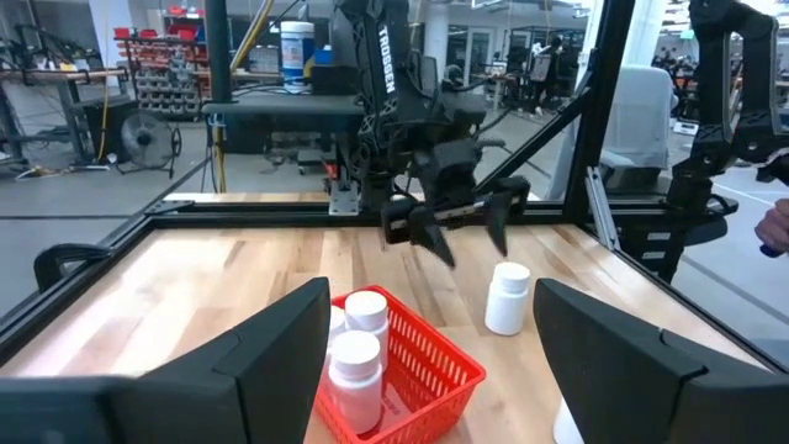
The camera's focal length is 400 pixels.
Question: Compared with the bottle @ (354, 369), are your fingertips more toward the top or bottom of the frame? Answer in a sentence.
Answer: The fingertips are closer to the top edge than the bottle @ (354, 369).

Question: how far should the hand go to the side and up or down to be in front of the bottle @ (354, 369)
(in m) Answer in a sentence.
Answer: Jog 0.041m to the left and 0.133m down.

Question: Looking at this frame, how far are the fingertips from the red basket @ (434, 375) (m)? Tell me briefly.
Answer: Something like 0.248m.

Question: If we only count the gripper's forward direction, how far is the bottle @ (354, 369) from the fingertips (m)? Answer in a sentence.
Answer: It's 0.130m.

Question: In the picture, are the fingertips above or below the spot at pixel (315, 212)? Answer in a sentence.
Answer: In the picture, the fingertips are below the spot at pixel (315, 212).

